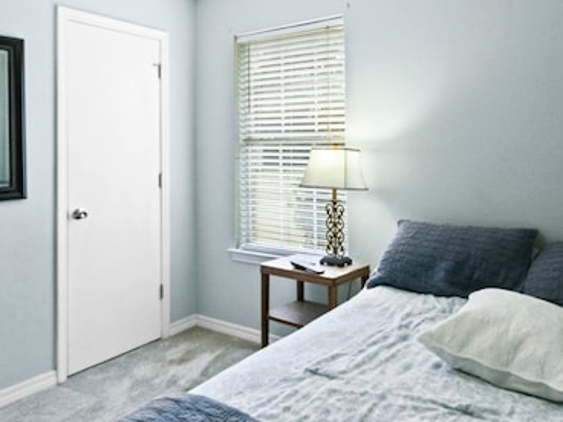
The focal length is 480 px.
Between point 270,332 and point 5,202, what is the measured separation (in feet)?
5.93

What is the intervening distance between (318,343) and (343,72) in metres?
1.80

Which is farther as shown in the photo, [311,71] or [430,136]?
[311,71]

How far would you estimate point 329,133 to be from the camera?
302 cm

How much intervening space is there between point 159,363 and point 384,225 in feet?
5.51

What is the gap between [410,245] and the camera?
2342mm

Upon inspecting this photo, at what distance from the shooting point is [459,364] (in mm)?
1417

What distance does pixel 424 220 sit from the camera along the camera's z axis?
2632 mm

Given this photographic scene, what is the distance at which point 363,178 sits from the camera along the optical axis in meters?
2.84

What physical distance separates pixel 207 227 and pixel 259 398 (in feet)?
8.16

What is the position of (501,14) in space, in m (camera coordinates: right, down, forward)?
(1.11, -1.00, 2.28)

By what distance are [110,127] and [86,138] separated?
180 millimetres

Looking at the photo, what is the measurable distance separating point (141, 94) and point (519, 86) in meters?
2.39

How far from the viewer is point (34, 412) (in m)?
2.69

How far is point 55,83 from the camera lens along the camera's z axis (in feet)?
9.40

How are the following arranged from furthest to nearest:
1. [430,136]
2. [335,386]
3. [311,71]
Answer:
1. [311,71]
2. [430,136]
3. [335,386]

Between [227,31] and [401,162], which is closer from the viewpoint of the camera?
[401,162]

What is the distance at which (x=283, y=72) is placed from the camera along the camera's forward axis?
3.21 metres

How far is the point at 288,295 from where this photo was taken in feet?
10.8

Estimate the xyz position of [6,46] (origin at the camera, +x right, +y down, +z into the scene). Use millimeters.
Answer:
(-1471, -892, 2619)

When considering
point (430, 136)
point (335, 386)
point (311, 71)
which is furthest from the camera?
point (311, 71)

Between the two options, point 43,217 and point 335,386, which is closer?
point 335,386

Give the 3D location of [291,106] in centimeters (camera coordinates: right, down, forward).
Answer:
(7, -71, 318)
